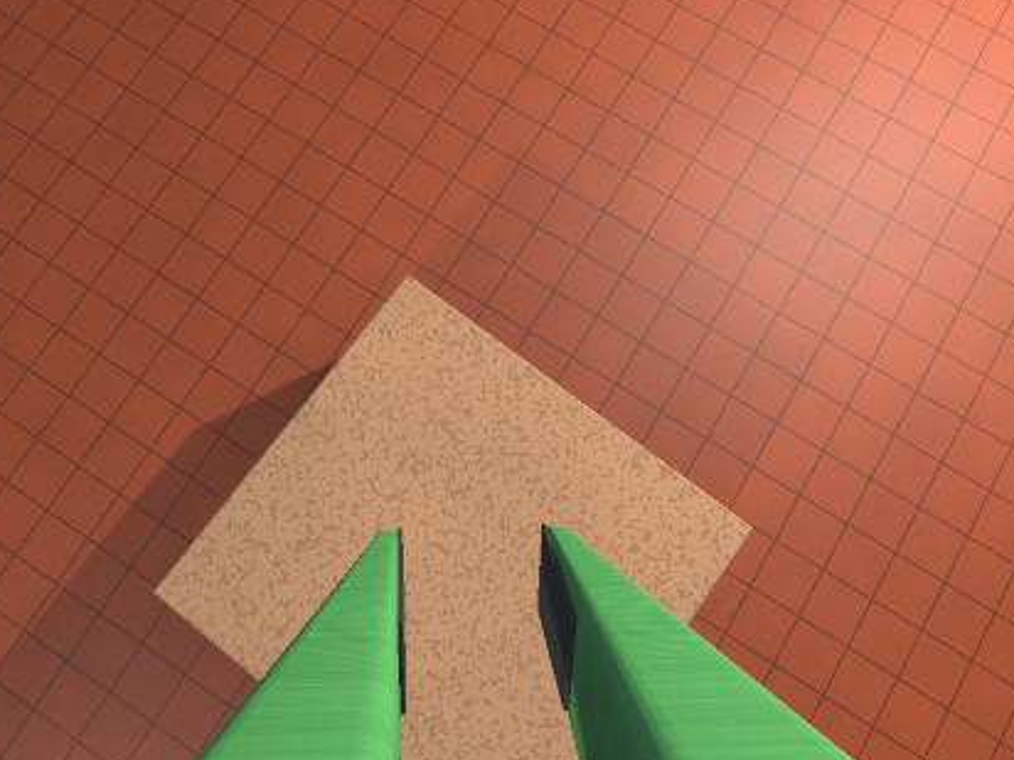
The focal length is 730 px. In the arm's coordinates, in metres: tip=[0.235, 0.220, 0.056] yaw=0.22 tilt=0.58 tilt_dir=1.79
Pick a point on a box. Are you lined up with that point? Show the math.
Box: at (471, 554)
Going straight down, the gripper lands at: (440, 539)
Gap right in the picture: about 0.011 m
Gap up in the picture: about -0.006 m
Picture right, in the arm's axes = (cos(yaw), sin(yaw)) = (cos(0.22), sin(0.22)) = (0.976, 0.218)
Picture up, in the arm's axes = (-sin(yaw), cos(yaw)) = (-0.218, 0.976)
Move = gap right * picture right + gap up * picture up = 0.011 * (0.976, 0.218) + (-0.006) * (-0.218, 0.976) = (0.012, -0.003) m
New position = tip + move = (0.235, 0.220) + (0.012, -0.003) = (0.247, 0.217) m
Distance to move = sqrt(0.012^2 + (-0.003)^2) = 0.012 m
Lined up (within 0.02 m)? 0.012 < 0.02, so yes
